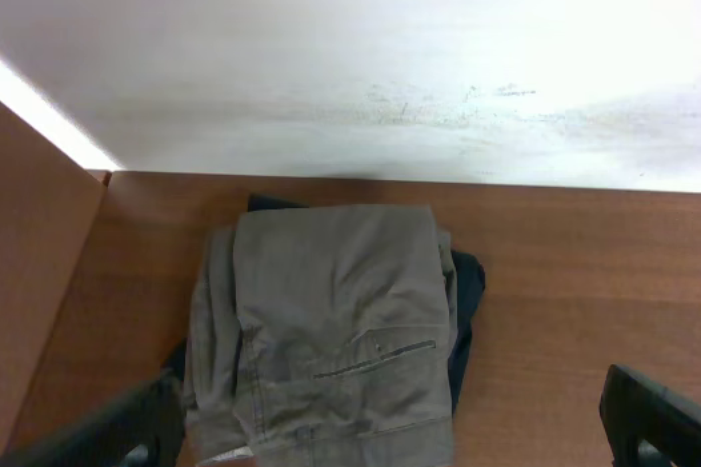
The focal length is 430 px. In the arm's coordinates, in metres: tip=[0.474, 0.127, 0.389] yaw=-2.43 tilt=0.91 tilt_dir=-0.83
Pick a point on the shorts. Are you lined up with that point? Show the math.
Shorts: pixel (335, 328)
Going straight down, the gripper lands at: (406, 432)
Gap right in the image ≈ -0.069 m
Gap up in the image ≈ 0.091 m
Image right, in the arm's axes = (cos(yaw), sin(yaw)) = (cos(-2.43), sin(-2.43)) = (-0.757, -0.653)
Image up, in the arm's axes = (-sin(yaw), cos(yaw)) = (0.653, -0.757)
Move = gap right × image right + gap up × image up = -0.069 × (-0.757, -0.653) + 0.091 × (0.653, -0.757) = (0.112, -0.024) m
Goal = tip + move = (0.474, 0.127) + (0.112, -0.024) = (0.586, 0.103) m
Length of the move = √(0.112² + (-0.024)²) = 0.115 m
Lined up (within 0.02 m)? 0.115 ≥ 0.02, so no
